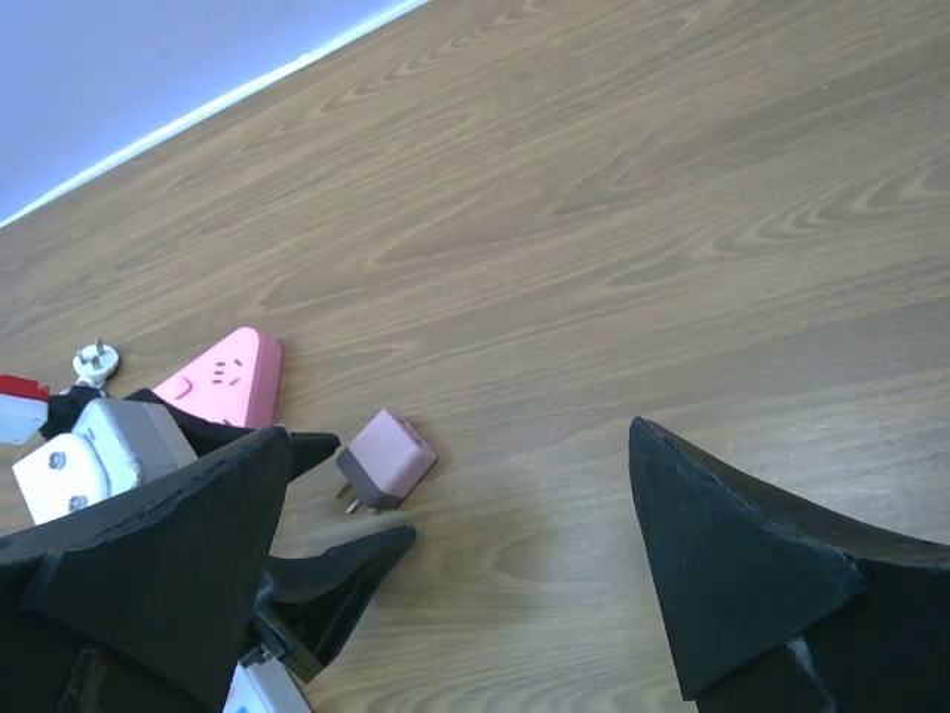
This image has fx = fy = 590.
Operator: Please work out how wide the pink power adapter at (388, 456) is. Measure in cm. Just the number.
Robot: 4.9
